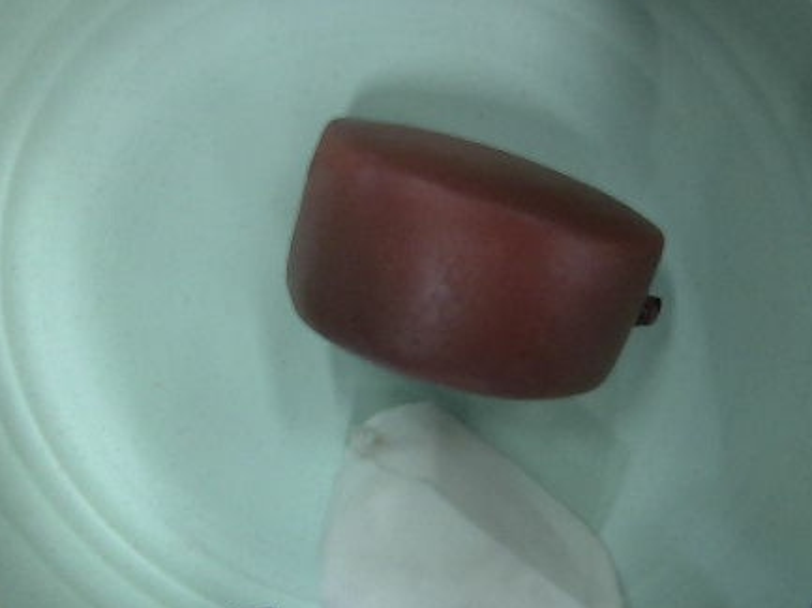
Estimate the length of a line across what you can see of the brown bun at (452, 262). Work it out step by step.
True span ≈ 6.5 cm
Edges: (298, 215), (649, 323)
Span in pixels = sqrt((649 - 298)^2 + (323 - 215)^2) = 367 px
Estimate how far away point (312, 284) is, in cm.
13.9
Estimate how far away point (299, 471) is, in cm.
18.8
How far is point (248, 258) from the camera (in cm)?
17.2
